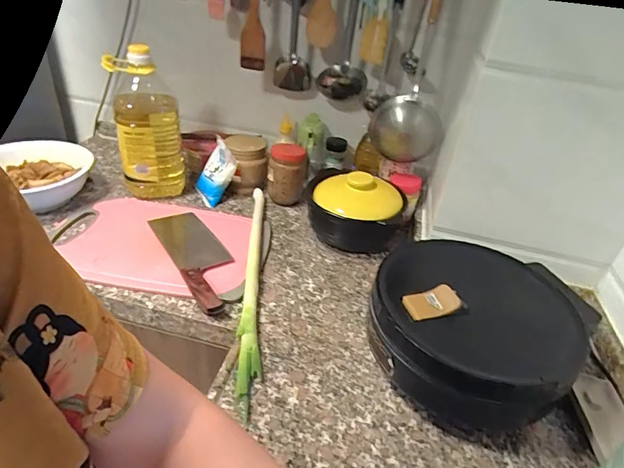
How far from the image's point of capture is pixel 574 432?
22.44 inches

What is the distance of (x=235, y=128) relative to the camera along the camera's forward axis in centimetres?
118.2

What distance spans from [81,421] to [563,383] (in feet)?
1.637

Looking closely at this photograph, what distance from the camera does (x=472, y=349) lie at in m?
0.513

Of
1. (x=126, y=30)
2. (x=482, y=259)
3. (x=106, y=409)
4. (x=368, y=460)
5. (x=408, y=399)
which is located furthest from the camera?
(x=126, y=30)

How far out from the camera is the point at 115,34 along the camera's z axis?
1080 millimetres

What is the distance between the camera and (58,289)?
23.5 centimetres

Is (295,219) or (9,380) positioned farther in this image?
(295,219)

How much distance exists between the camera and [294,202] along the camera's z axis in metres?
1.005

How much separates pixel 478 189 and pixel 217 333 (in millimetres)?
533

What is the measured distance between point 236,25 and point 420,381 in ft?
2.922

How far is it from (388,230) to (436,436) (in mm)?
385

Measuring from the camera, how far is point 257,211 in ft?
3.197

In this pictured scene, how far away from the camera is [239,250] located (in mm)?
821

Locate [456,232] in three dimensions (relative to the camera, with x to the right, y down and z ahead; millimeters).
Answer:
(281, -3, 785)

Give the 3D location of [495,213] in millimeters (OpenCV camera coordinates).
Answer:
(347, -40, 767)

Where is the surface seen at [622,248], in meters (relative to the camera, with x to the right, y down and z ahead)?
(0.549, 0.026, 0.715)

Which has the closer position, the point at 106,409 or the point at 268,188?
the point at 106,409

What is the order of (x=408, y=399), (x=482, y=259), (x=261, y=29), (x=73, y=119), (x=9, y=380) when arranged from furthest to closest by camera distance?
(x=73, y=119) → (x=261, y=29) → (x=482, y=259) → (x=408, y=399) → (x=9, y=380)

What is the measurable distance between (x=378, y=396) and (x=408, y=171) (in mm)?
569

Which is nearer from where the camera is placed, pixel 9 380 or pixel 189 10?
pixel 9 380

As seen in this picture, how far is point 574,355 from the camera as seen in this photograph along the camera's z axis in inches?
19.61

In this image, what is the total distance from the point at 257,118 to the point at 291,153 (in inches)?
8.60
